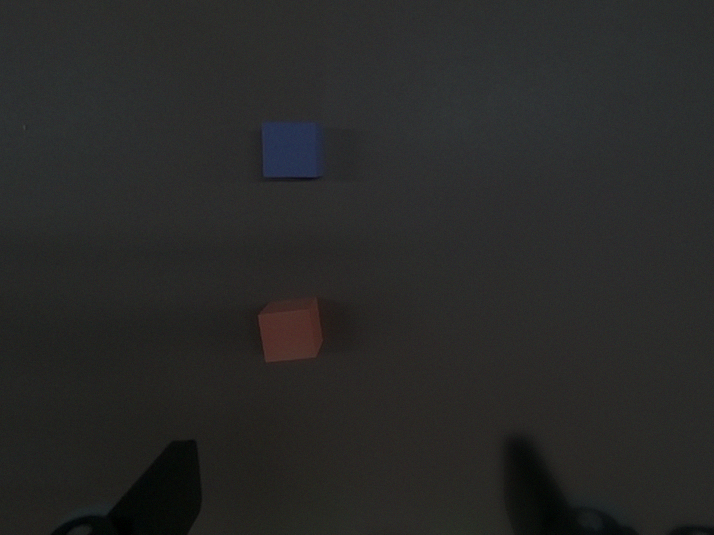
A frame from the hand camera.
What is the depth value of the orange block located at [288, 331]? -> 61.5 centimeters
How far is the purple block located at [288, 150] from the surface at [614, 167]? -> 38.9 centimeters
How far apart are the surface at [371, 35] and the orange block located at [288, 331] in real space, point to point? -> 36.0 centimeters
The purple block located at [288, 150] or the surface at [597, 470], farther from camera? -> The surface at [597, 470]
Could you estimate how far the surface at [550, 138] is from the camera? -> 60.5 centimeters
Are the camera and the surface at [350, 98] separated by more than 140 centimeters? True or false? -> False
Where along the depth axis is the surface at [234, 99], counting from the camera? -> 62.5 centimeters
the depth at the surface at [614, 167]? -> 60.6 centimeters
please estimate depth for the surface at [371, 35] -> 59.7 centimeters
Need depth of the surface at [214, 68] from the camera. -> 62.0 centimeters
